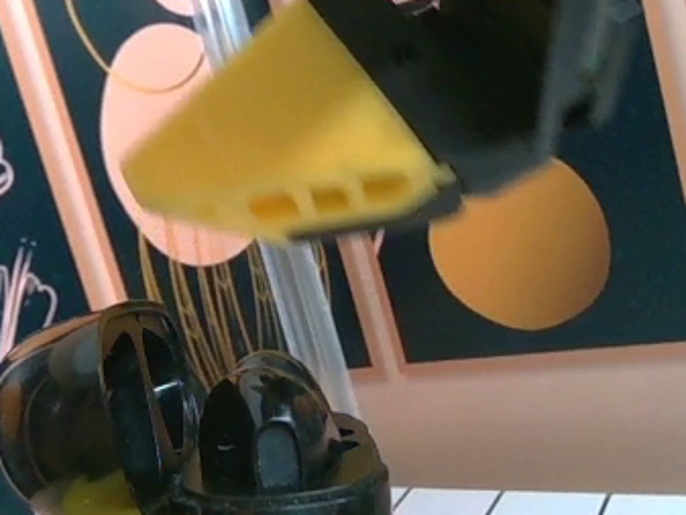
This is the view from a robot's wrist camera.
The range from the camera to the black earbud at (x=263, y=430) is 7 centimetres.
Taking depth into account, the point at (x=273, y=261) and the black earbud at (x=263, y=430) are 84 centimetres apart.
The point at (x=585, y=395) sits 80 centimetres from the camera.
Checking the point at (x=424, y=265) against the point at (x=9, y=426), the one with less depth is the point at (x=9, y=426).
